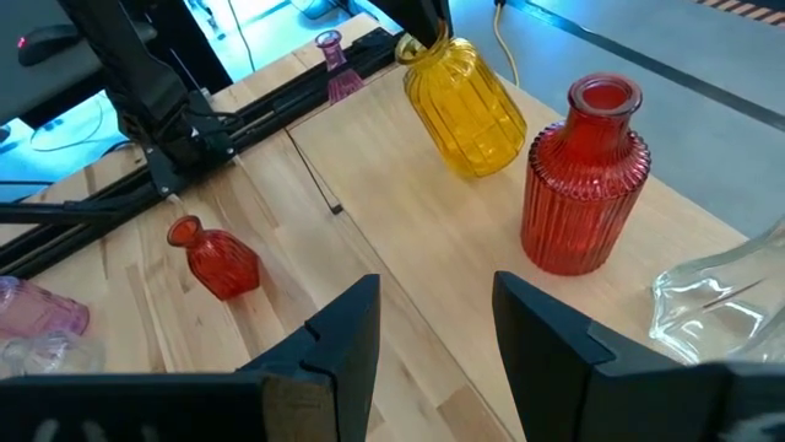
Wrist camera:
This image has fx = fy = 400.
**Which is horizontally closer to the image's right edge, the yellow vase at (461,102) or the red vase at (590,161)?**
the red vase

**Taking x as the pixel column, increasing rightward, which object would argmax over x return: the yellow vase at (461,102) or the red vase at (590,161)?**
the red vase

